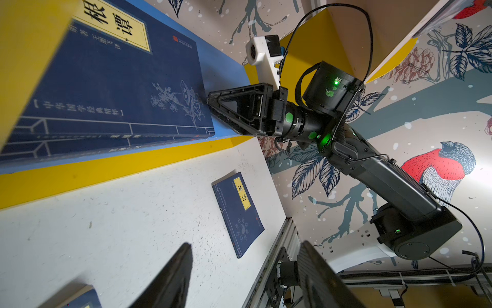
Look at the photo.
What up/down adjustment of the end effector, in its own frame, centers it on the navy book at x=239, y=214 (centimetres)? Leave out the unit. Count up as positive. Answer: -28.2
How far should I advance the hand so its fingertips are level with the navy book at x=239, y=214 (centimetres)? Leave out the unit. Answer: 29.9
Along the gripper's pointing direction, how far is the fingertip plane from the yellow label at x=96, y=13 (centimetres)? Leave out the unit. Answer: 10.9
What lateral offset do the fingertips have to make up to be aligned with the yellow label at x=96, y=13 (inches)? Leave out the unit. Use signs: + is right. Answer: -4.6
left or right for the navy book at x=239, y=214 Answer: left
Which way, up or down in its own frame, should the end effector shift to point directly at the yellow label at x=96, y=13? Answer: up
